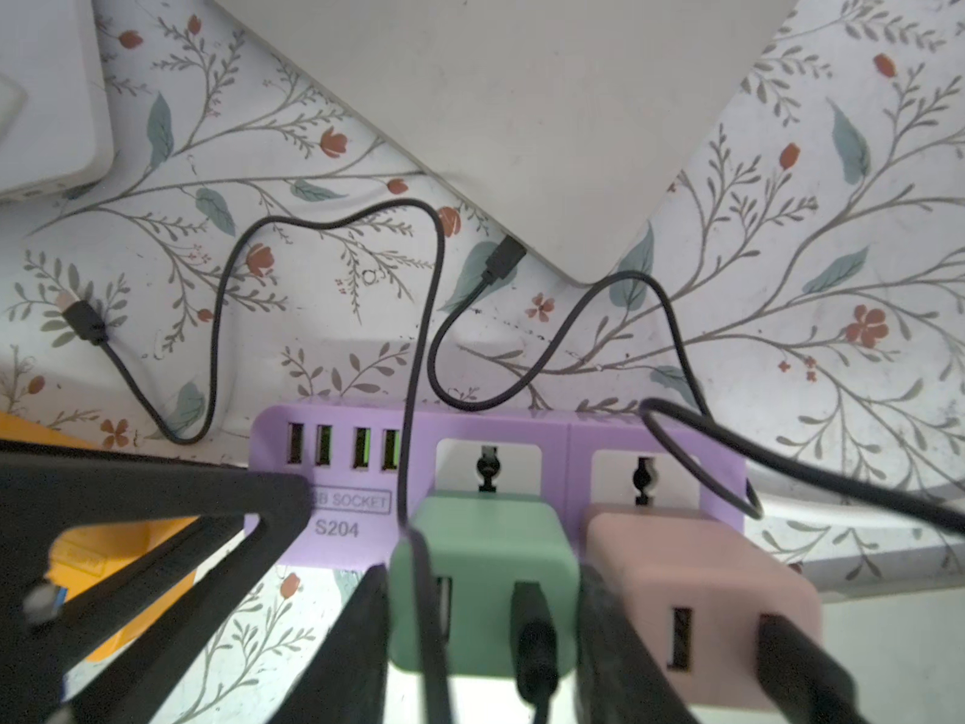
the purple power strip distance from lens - 13.1cm
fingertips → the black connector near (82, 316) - 18.8cm
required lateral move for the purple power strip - left
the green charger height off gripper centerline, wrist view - up 1.2cm
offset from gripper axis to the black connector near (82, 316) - left 16.3cm / up 2.8cm
